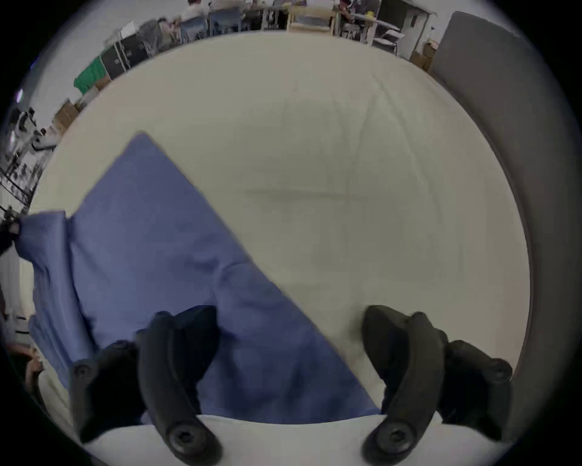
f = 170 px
the surface at (x=409, y=105) camera depth	7 inches.
